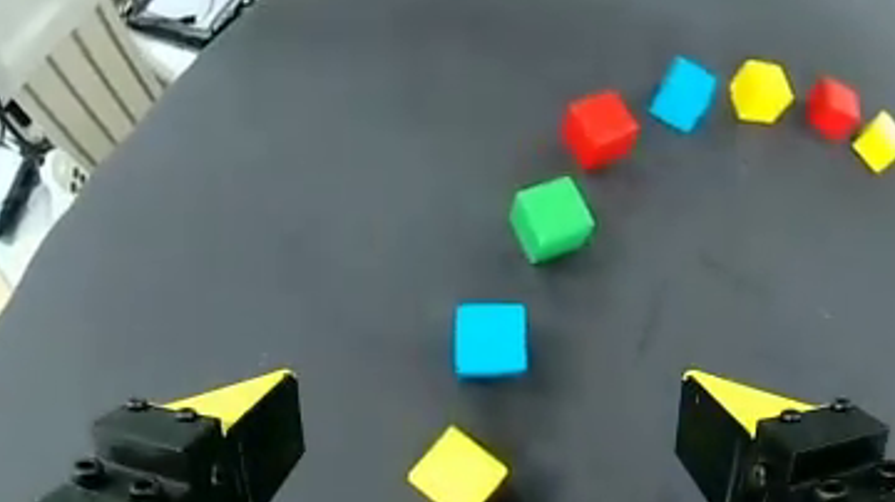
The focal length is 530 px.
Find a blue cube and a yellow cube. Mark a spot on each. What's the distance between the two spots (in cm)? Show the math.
Blue cube: at (491, 336), depth ≈ 22.6 cm
Yellow cube: at (461, 473), depth ≈ 19.6 cm
Gap in the image plane ≈ 5.4 cm
Depth gap = 22.6 - 19.6 = 3.0 cm
Total distance = sqrt(gap in the image plane^2 + depth gap^2) = sqrt(5.4^2 + 3.0^2) = 6.2 cm
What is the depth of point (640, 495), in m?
0.227
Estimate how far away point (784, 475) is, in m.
0.062
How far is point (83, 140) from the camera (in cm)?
48.3
